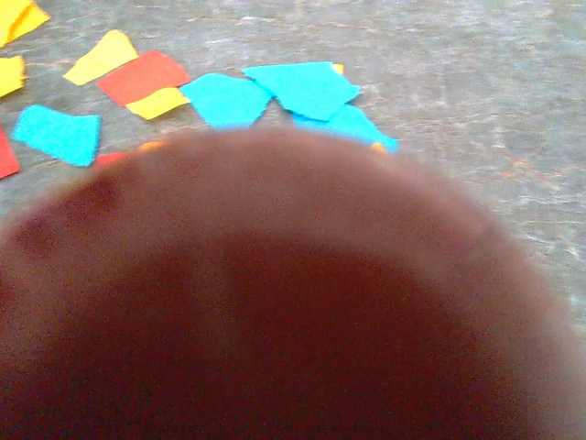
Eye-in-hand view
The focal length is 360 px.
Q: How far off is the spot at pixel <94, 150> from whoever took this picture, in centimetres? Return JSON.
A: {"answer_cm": 27.4}
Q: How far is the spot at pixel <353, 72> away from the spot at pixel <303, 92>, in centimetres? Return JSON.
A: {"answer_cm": 5.7}
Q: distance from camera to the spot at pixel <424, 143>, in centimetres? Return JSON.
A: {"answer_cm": 30.2}
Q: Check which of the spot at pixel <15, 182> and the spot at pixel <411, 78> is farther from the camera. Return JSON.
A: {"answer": "spot at pixel <411, 78>"}
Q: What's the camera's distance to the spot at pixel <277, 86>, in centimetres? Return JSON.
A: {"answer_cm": 31.2}
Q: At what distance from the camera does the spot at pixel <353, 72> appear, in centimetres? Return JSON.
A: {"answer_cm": 33.1}
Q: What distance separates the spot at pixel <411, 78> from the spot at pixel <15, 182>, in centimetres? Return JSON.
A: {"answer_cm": 33.9}
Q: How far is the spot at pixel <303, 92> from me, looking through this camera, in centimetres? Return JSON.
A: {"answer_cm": 31.0}
